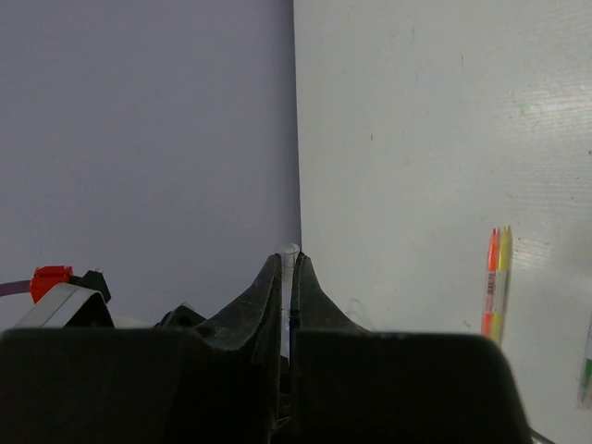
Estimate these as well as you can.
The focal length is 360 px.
Is the separation between the surface at column 154, row 181 and the camera under 30 cm? Return a boolean. Answer: False
Is the separation between the surface at column 466, row 26 and the camera under 78 cm? Return a boolean. Answer: True
Is the separation between the surface at column 395, row 215 and the camera under 20 cm? Return a boolean. Answer: False
Is the separation between the surface at column 311, row 245 and the camera under 90 cm? Return a boolean. Answer: True
